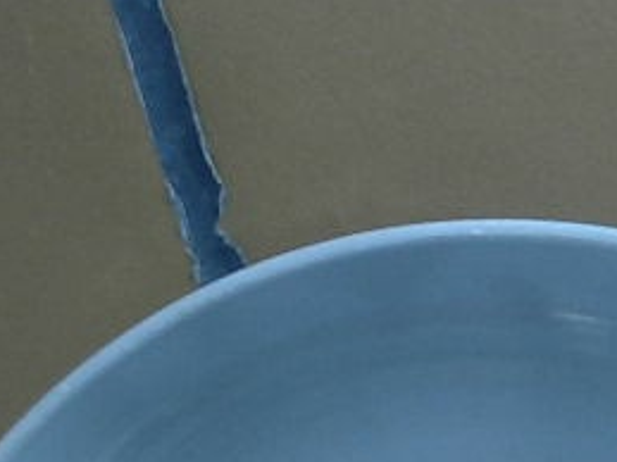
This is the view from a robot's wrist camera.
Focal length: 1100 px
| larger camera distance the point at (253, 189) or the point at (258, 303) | the point at (253, 189) |
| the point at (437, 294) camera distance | 16.7cm |
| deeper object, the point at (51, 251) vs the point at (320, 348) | the point at (51, 251) |
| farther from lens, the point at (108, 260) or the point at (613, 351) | the point at (108, 260) |
